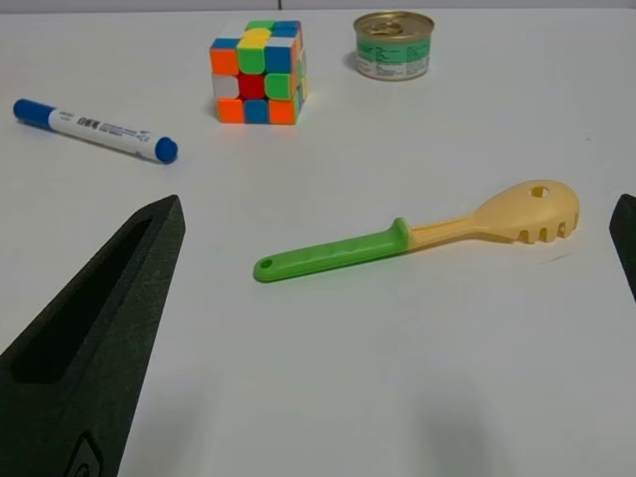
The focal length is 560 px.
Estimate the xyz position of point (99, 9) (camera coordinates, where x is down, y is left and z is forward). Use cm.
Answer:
(-25.3, 24.0, 63.0)

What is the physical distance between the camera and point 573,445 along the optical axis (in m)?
0.21

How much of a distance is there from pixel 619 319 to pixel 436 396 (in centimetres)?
9.9

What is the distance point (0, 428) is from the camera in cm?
6.9

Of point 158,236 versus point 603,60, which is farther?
point 603,60

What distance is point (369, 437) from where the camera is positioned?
0.22 m

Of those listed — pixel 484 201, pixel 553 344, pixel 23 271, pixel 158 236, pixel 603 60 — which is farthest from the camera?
pixel 603 60

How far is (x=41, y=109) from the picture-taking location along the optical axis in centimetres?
41.1

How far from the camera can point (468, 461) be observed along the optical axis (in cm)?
20.6

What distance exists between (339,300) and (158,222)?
0.572 feet

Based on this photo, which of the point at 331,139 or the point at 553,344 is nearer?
the point at 553,344

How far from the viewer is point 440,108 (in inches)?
16.67

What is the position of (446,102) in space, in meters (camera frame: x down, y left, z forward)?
(-0.105, -0.099, 0.430)

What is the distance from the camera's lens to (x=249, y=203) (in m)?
0.34

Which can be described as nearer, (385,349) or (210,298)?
(385,349)

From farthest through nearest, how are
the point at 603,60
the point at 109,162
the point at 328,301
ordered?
the point at 603,60 → the point at 109,162 → the point at 328,301

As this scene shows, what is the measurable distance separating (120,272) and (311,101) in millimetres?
362

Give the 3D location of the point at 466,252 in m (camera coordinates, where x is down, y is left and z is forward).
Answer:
(0.007, -0.079, 0.295)

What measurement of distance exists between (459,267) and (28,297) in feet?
0.71

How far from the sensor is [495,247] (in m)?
0.30

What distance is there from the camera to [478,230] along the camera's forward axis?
0.966ft

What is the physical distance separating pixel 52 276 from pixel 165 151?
11.2 cm

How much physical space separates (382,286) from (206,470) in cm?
11.8
